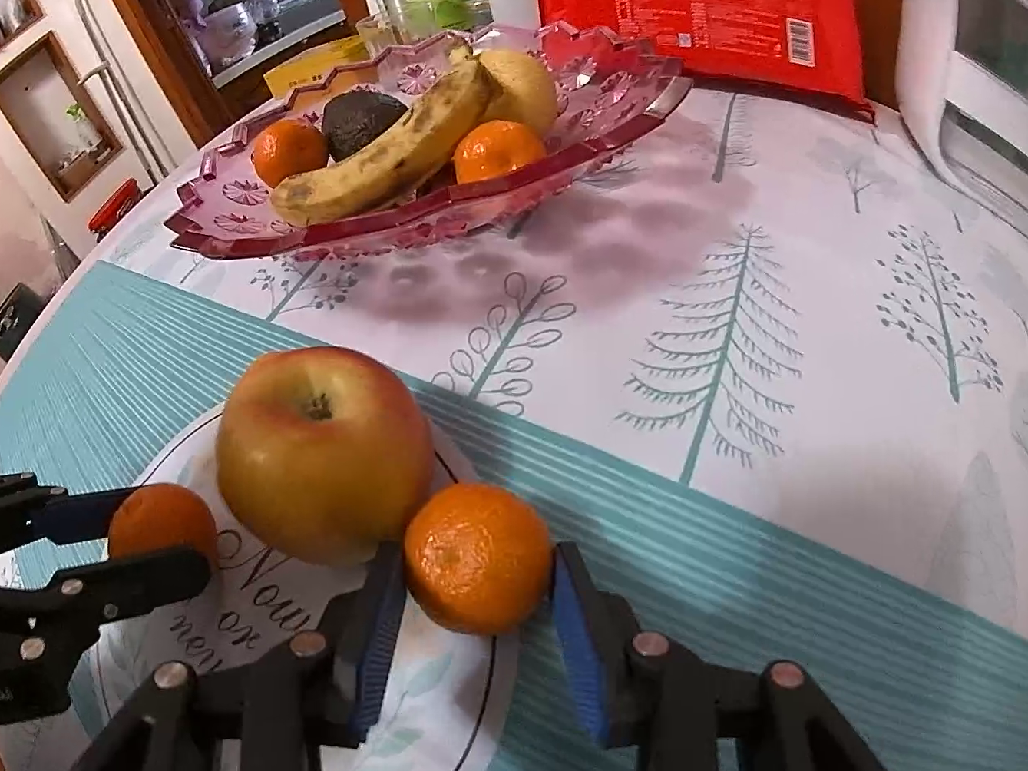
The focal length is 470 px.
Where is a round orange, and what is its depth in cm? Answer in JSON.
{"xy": [477, 549], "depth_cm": 10.7}
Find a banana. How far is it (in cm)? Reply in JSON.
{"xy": [421, 140], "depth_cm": 17.1}
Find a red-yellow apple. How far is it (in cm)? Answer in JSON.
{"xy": [323, 448], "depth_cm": 10.7}
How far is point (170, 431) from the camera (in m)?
0.203
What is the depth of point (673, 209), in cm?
20.2
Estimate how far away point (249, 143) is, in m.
0.239
